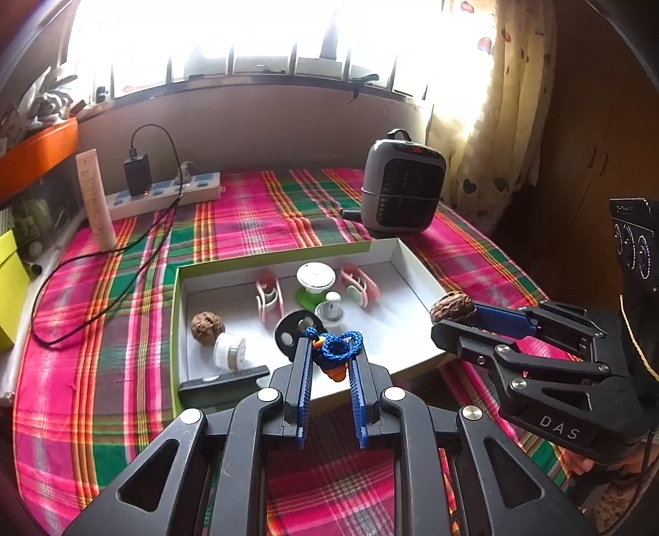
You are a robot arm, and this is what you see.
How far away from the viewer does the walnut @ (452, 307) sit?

5.6 inches

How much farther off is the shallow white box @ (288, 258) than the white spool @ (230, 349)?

3.3 inches

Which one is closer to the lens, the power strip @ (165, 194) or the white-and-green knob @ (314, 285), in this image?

The white-and-green knob

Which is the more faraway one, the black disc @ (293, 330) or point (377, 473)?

The black disc @ (293, 330)

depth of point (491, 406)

7.0 inches

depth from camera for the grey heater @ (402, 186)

12.1 inches

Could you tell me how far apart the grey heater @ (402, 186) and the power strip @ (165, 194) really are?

14.6 inches

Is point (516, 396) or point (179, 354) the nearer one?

Point (516, 396)

